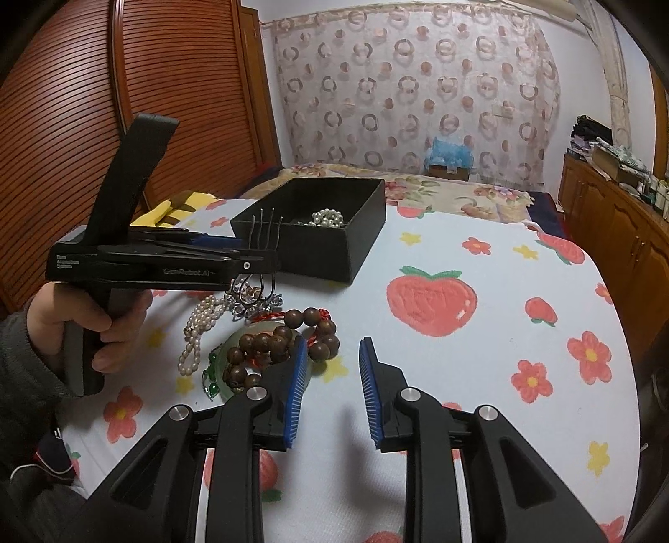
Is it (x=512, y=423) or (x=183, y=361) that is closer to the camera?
(x=512, y=423)

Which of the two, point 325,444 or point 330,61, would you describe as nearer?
point 325,444

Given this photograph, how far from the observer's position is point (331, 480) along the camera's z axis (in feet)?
0.364

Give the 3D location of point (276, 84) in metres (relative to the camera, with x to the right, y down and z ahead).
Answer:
(-0.505, -1.765, 1.763)

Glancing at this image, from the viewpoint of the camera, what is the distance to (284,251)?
24.0cm

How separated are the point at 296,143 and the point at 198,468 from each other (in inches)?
97.86

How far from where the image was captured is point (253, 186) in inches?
46.52

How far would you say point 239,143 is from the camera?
1.123 meters

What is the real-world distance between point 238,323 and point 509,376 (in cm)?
21.9

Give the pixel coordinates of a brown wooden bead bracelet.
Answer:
[284, 338]

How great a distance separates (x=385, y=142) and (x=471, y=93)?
840 millimetres

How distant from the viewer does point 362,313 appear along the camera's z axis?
205 millimetres

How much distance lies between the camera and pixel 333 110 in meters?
1.801

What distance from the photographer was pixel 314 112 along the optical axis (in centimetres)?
186.0

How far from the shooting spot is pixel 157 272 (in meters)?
0.115

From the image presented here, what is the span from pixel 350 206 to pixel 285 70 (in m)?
2.243

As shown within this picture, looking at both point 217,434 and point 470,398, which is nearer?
point 217,434

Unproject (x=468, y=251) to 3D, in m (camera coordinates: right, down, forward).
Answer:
(0.146, -0.033, 0.248)
